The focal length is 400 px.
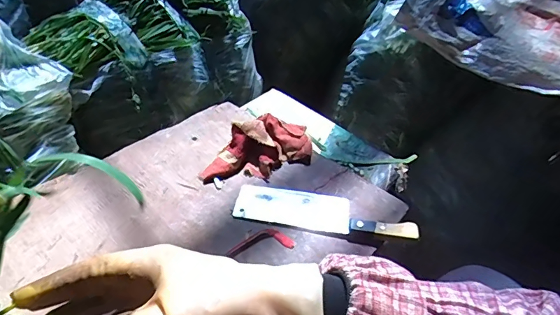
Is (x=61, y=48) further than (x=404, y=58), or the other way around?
(x=404, y=58)

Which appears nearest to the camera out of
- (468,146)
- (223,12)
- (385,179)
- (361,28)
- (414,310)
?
(414,310)

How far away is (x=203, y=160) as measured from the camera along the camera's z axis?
2.285 feet

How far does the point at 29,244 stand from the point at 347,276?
0.495 metres

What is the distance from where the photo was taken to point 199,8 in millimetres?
947

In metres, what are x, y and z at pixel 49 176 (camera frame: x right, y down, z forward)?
(-0.429, 0.035, 0.729)

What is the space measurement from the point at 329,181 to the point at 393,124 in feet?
1.387

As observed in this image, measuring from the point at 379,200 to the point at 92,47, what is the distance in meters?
0.640

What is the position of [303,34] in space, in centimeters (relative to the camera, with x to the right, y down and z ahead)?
(7.1, -37.0, 120.8)

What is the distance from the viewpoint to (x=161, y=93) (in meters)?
0.898

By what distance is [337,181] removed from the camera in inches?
26.33

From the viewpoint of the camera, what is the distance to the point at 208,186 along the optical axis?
655mm

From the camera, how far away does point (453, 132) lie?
2.965 feet

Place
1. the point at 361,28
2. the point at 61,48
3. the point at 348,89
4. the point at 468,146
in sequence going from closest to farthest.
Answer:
the point at 61,48, the point at 468,146, the point at 348,89, the point at 361,28

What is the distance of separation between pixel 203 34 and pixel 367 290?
31.55 inches

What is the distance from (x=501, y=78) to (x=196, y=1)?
0.672m

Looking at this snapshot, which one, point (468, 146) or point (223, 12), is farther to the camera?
point (223, 12)

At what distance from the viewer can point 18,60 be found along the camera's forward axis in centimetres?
70.7

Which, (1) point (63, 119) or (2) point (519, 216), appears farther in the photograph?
(2) point (519, 216)

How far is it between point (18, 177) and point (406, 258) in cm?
90.1

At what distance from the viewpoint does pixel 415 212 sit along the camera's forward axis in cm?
103.2

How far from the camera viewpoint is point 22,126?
67.8cm

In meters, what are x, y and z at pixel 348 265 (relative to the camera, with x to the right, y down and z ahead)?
(0.052, 0.082, 0.309)
